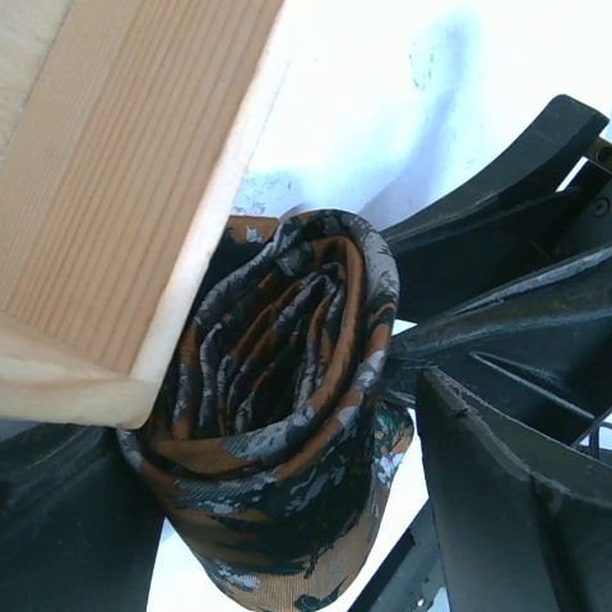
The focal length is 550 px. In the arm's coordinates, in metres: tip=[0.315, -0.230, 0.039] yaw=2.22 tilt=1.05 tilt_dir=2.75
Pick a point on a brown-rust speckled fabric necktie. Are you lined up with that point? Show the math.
Brown-rust speckled fabric necktie: at (267, 449)
Spot straight below the gripper: (215, 346)
Gap right in the picture ~ -0.045 m (measured parallel to the ground, though from here the point appears right of the landing spot)
Gap up in the picture ~ 0.017 m (measured parallel to the ground, though from here the point appears below the landing spot)
Picture right, in the arm's axes = (cos(yaw), sin(yaw)) = (cos(2.22), sin(2.22)) = (-0.605, 0.797)
Picture up, in the arm's axes = (-sin(yaw), cos(yaw)) = (-0.797, -0.605)
Move = gap right * picture right + gap up * picture up = -0.045 * (-0.605, 0.797) + 0.017 * (-0.797, -0.605) = (0.014, -0.046) m
Goal = tip + move = (0.315, -0.230) + (0.014, -0.046) = (0.329, -0.276) m
Length of the move = sqrt(0.014**2 + (-0.046)**2) = 0.048 m
Lined up (within 0.02 m)? 0.048 >= 0.02, so no
